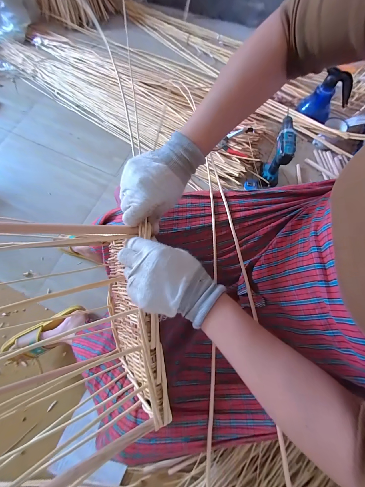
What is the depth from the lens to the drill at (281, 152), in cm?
81.6
